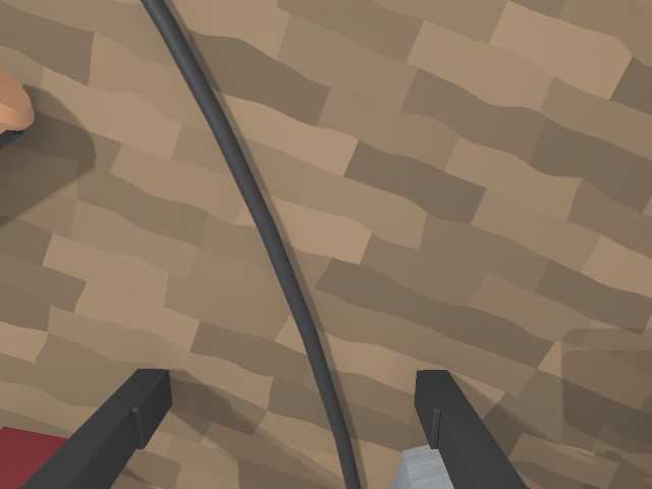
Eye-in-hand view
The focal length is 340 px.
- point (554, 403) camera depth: 12.1 cm
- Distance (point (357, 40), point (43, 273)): 12.5 cm
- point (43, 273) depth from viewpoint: 11.4 cm
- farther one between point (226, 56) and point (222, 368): point (222, 368)
